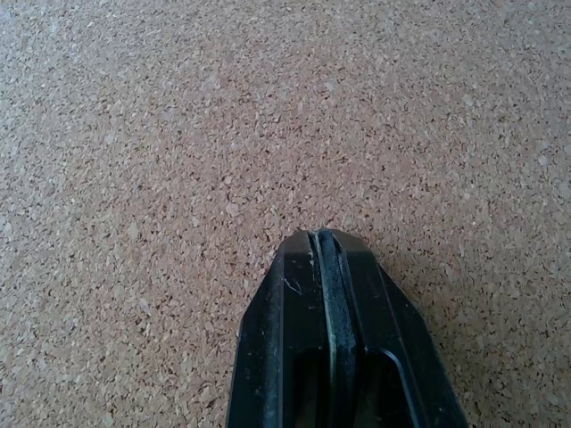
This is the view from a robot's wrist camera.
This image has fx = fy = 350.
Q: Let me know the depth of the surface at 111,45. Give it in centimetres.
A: 15 centimetres
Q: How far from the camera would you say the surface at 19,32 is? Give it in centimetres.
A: 15 centimetres
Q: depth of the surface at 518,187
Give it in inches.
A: 4 inches
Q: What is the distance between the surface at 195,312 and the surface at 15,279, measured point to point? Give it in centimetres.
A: 6 centimetres
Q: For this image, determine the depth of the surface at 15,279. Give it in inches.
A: 4 inches
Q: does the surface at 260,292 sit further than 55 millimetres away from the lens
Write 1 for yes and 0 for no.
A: 1
